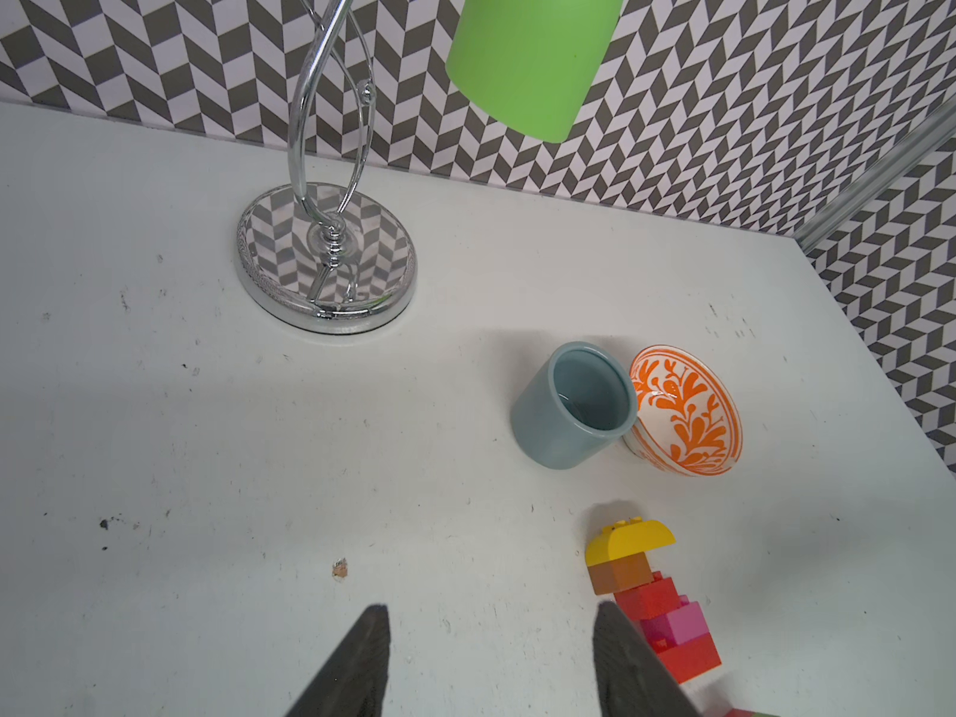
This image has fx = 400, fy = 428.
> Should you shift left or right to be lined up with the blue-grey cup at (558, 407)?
Going by the photo, right.
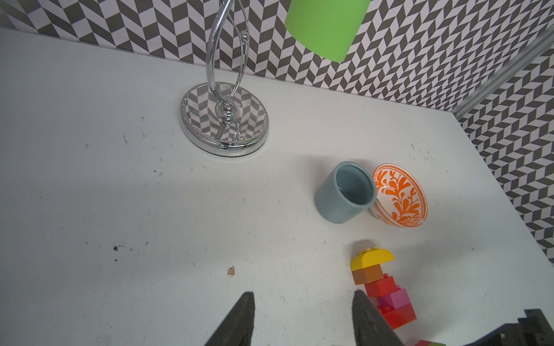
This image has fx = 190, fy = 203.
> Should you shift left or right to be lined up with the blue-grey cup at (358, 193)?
Going by the photo, right.
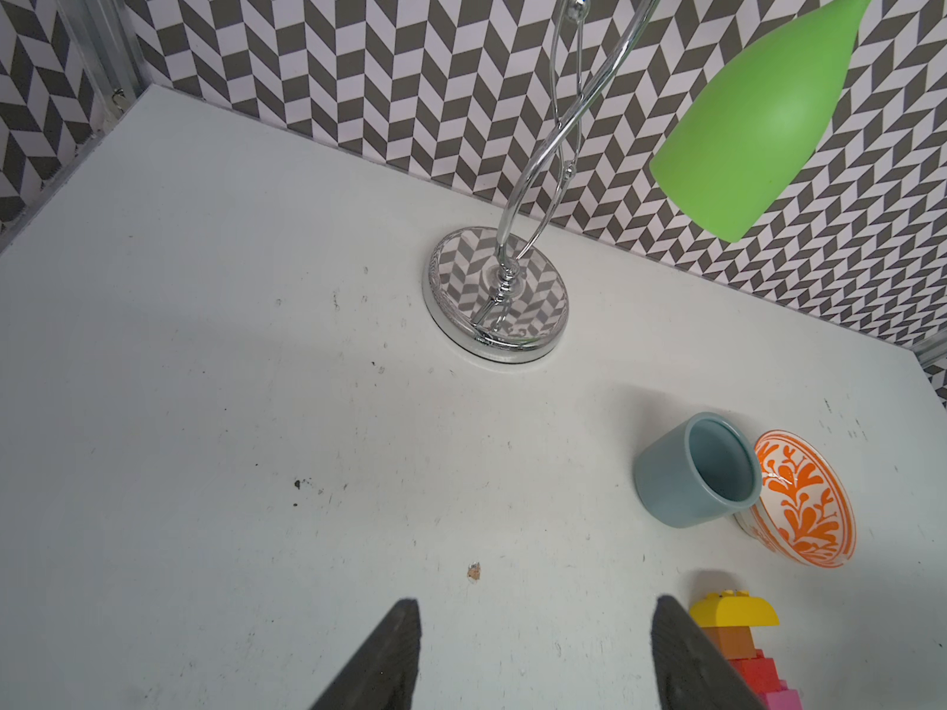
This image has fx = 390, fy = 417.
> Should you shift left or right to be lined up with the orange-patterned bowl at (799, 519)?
Going by the photo, right.
